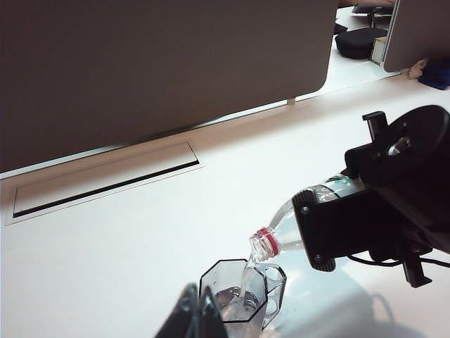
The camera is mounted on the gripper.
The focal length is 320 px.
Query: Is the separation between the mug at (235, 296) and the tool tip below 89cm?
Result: yes
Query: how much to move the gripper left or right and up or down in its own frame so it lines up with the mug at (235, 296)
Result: right: 1.4cm, down: 28.1cm
